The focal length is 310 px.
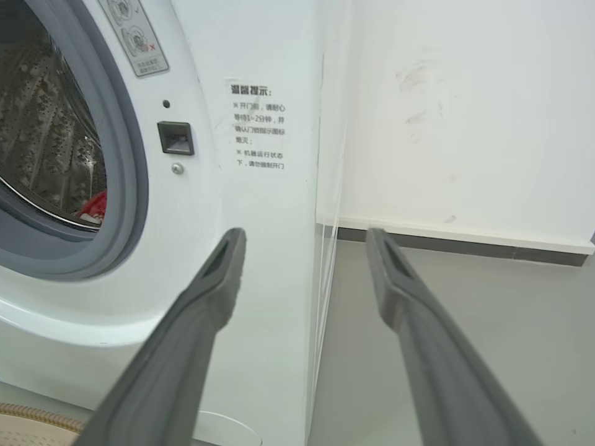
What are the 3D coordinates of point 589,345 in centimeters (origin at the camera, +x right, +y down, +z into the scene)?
(61.3, 25.8, 60.3)

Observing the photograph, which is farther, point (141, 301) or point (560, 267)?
point (560, 267)

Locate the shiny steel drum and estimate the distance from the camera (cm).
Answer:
(25, 124), 53.9 cm

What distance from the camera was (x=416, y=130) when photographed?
28.82 inches

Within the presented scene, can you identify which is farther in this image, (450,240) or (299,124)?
(450,240)

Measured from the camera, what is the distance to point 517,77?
0.627 metres

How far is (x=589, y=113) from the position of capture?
628 millimetres

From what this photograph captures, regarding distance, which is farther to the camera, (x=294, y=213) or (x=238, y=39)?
(x=294, y=213)

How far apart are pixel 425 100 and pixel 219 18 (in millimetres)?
669

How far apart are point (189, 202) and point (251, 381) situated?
0.681ft

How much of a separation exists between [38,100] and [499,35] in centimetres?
92.5

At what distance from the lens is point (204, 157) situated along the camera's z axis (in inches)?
8.24

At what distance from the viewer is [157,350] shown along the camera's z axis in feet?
0.214

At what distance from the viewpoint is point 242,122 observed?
17.1 cm

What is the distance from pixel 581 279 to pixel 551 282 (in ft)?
0.313

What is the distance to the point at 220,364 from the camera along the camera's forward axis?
314 mm

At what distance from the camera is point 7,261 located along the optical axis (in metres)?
0.331

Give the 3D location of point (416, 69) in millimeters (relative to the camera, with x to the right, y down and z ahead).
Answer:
(265, -346, 667)
